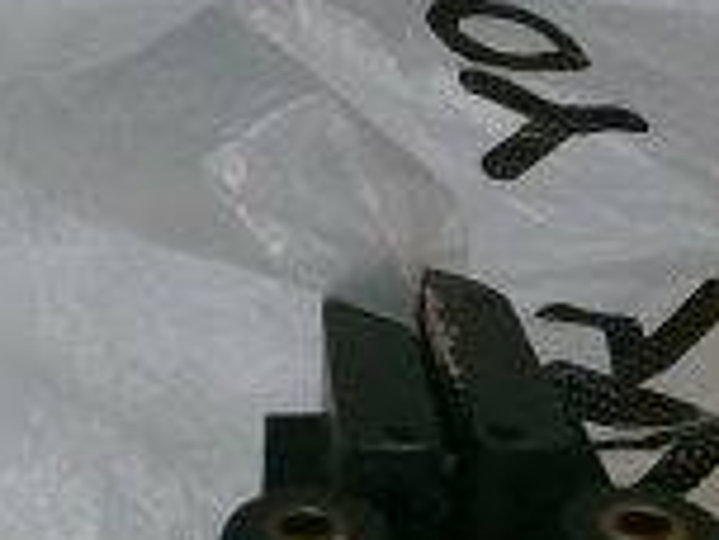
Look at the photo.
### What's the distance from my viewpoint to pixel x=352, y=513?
approx. 0.073 metres

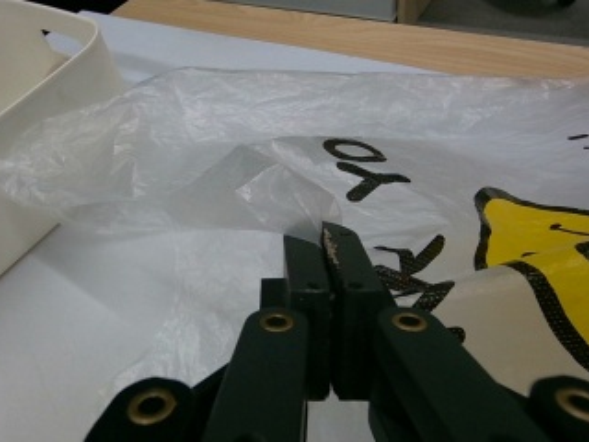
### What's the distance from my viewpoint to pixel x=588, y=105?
approx. 0.273 metres

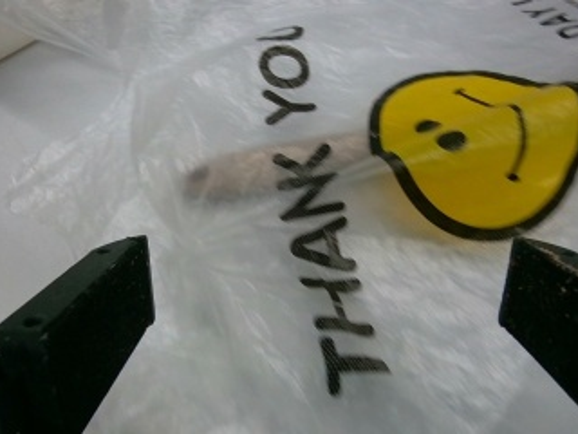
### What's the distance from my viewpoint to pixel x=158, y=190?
approx. 0.192 metres

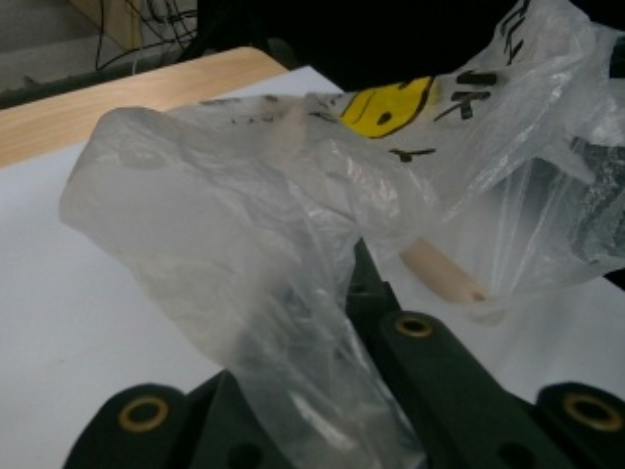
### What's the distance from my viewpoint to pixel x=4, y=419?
approx. 0.217 metres

